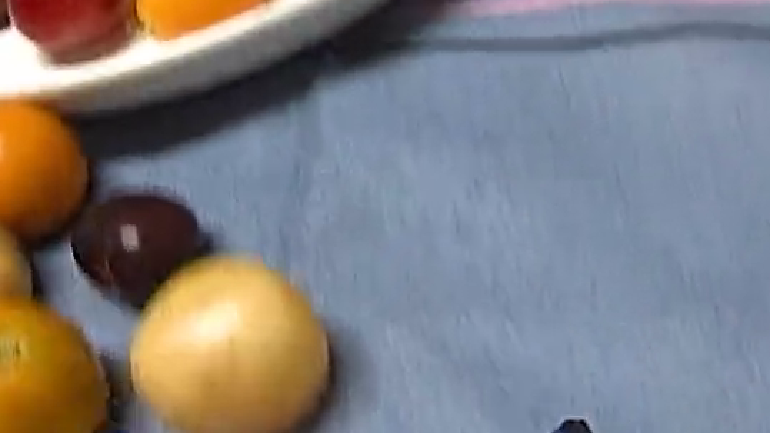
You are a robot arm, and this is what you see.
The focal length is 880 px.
Q: Width across the pale yellow fruit at 233,360, please. In cm, please. Roughly is fine. Reply in plain English.
A: That'd be about 4 centimeters.
Q: The pale yellow fruit at 233,360 vs the smaller orange at 12,160, which is nearer the lens? Reply in plain English.
A: Closer: the pale yellow fruit
